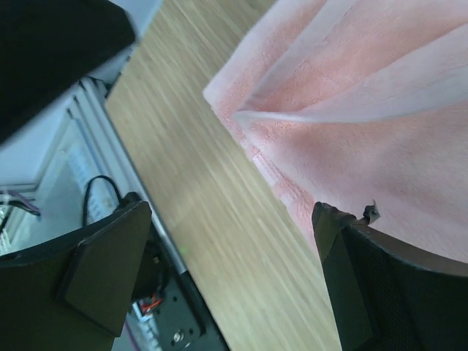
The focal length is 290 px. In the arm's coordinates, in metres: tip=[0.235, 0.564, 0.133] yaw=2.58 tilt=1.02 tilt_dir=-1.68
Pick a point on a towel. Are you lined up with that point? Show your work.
Towel: pixel (340, 94)
Where the gripper would land, going straight down: (310, 197)
Error right in the picture ≈ 0.026 m
Error up in the picture ≈ 0.083 m
Picture right, in the arm's axes = (cos(yaw), sin(yaw)) = (cos(2.58), sin(2.58)) = (-0.846, 0.533)
Picture up, in the arm's axes = (-sin(yaw), cos(yaw)) = (-0.533, -0.846)
Move = error right * picture right + error up * picture up = 0.026 * (-0.846, 0.533) + 0.083 * (-0.533, -0.846) = (-0.066, -0.056) m
Target = tip + move = (0.235, 0.564) + (-0.066, -0.056) = (0.169, 0.508) m
Distance to move = sqrt((-0.066)^2 + (-0.056)^2) = 0.087 m
Lined up (within 0.02 m)? 0.087 >= 0.02, so no
